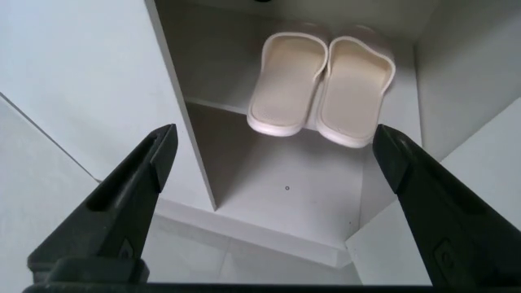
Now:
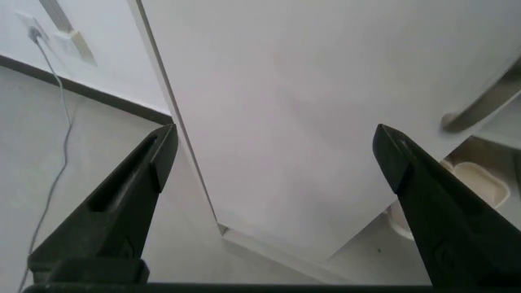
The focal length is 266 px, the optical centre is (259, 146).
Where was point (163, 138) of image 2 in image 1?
on the gripper
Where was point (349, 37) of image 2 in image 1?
out of view
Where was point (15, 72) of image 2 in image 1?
out of view
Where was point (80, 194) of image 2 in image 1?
out of view
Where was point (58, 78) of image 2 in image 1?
out of view
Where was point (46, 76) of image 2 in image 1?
out of view
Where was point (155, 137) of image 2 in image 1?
on the gripper
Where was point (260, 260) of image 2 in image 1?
[168, 226]
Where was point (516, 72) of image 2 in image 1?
out of view
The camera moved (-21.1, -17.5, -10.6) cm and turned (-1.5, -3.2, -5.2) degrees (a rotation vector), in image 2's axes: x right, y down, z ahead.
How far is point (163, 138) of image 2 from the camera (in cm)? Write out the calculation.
In image 1: it moves with the camera, so can't triangulate
Depth ≈ 11.2 cm
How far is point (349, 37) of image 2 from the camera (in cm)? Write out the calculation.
In image 1: out of view, so can't triangulate
Depth ≈ 17.7 cm
